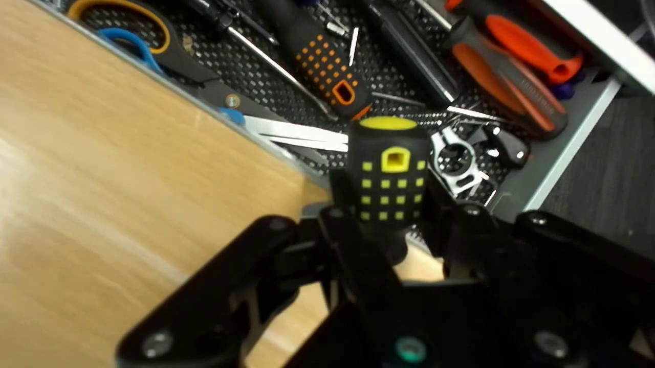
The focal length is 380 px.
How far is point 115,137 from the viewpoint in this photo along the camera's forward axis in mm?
168

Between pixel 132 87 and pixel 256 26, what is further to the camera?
pixel 256 26

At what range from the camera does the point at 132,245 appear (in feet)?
0.557

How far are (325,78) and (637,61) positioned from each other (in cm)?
24.9

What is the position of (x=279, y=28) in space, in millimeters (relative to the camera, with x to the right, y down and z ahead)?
(-44, -138, 329)

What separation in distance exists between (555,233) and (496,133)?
0.272 meters

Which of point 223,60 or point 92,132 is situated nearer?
point 92,132

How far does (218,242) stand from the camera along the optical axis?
0.569 ft

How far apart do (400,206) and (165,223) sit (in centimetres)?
10.6

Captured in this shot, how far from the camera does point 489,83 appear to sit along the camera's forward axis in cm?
33.6

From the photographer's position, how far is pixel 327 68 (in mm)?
330

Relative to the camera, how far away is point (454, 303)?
0.087 m

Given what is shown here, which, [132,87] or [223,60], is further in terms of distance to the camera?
[223,60]

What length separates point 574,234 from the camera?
110mm

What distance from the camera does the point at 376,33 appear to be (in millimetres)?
341

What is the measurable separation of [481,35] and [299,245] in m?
0.290

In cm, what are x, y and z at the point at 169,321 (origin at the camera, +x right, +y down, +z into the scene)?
(-3.5, 2.9, 8.1)

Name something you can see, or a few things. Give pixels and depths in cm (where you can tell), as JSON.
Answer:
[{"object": "orange-dotted handle", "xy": [320, 59], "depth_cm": 32.9}, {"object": "silver ring-shaped bracket", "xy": [455, 179]}, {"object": "red-and-grey handle", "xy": [511, 87], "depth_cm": 32.7}, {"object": "black handle", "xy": [373, 140]}, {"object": "screwdriver", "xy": [390, 173], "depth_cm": 14.7}]
